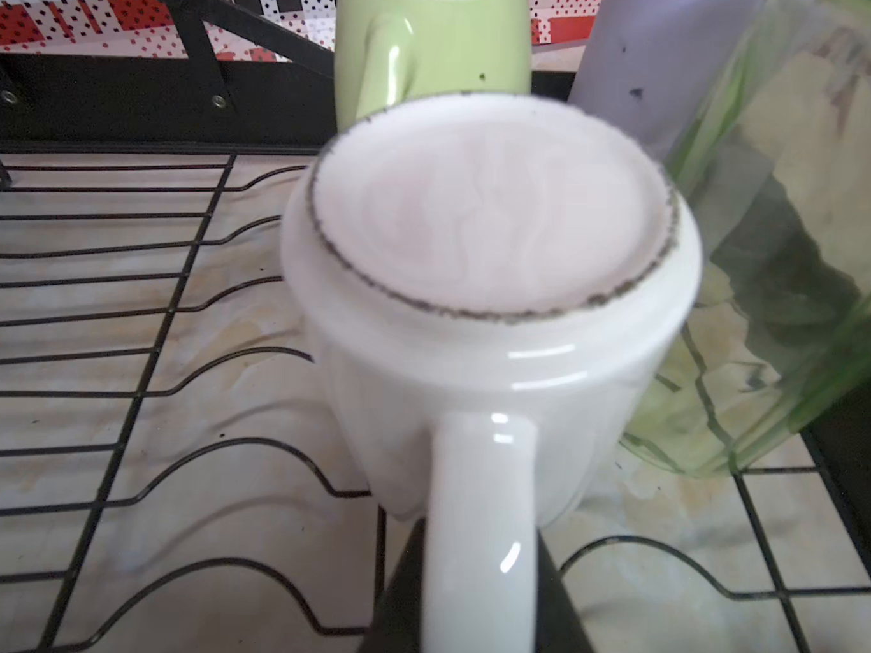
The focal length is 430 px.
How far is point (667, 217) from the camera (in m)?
0.071
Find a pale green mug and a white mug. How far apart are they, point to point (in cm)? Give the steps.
Pale green mug: at (434, 30), depth: about 12.5 cm
White mug: at (488, 316), depth: about 6.0 cm
Offset in the image plane: about 7.6 cm
Depth offset = 12.5 - 6.0 = 6.5 cm
Total distance = sqrt(offset in the image plane^2 + depth offset^2) = sqrt(7.6^2 + 6.5^2) = 10.0 cm
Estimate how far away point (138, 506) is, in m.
0.143
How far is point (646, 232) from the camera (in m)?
0.069
